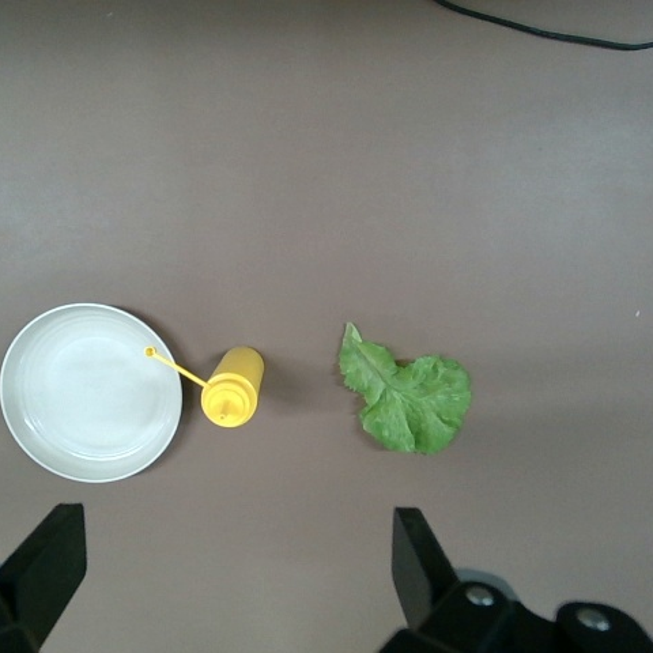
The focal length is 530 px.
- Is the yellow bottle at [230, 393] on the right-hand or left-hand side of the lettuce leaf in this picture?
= left
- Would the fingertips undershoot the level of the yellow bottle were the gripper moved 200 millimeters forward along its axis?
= yes
